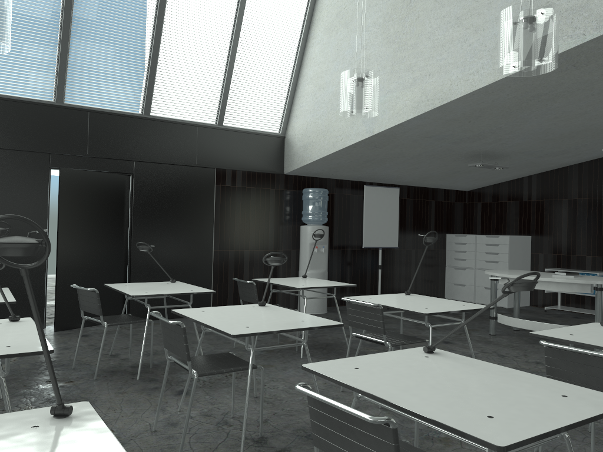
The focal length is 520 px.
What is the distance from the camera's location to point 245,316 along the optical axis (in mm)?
3131

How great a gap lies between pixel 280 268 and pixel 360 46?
3210 millimetres

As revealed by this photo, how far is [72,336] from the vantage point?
5524 millimetres

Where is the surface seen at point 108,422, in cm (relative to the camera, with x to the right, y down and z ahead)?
(-117, 118, 315)

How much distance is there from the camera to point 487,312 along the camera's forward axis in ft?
25.7

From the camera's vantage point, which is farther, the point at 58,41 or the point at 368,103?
the point at 58,41

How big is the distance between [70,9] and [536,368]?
5.96 m

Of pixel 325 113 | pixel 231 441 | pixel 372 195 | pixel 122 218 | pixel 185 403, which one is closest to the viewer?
pixel 231 441

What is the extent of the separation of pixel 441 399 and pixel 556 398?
0.38 meters

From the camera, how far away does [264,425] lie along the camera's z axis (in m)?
3.16

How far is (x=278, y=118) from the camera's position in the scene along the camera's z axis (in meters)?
7.49

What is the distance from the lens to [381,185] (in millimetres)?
8601

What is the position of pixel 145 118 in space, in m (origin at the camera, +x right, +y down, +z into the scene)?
(-1.93, -1.34, 6.47)

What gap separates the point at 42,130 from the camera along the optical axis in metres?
5.84

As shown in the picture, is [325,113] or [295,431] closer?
[295,431]

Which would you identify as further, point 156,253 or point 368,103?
point 156,253

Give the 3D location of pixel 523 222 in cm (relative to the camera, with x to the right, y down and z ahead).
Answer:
(374, -5, 879)

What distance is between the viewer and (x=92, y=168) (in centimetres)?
614

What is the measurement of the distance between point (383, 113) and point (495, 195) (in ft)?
14.1

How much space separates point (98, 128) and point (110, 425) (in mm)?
4051

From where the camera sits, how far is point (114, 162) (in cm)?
628

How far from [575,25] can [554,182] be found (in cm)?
477

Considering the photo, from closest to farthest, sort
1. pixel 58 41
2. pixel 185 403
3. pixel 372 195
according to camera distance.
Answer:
pixel 185 403 → pixel 58 41 → pixel 372 195
